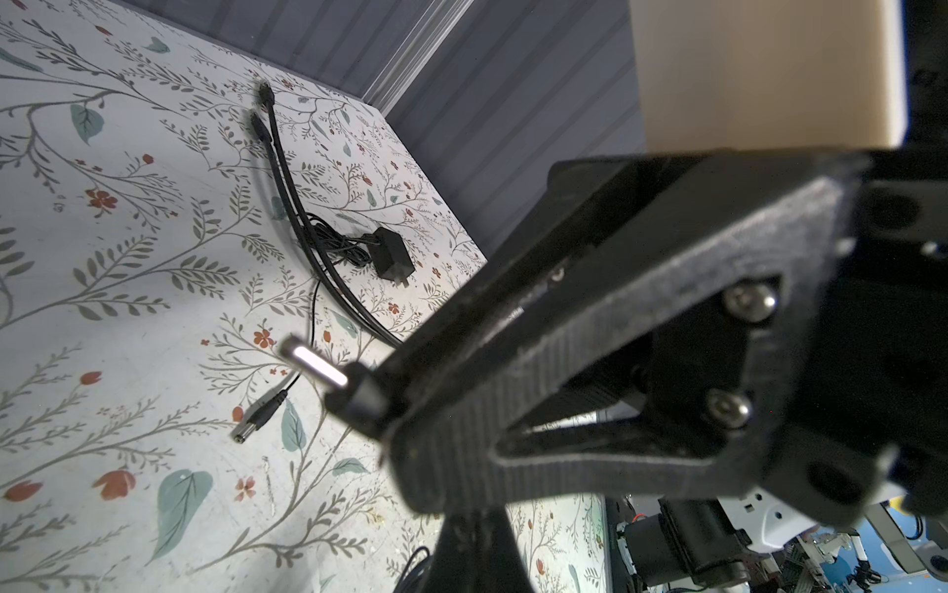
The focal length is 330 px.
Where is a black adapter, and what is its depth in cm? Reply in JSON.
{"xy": [390, 252], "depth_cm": 35.2}
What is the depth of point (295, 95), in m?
0.433
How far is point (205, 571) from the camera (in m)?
0.146
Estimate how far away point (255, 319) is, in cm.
22.7
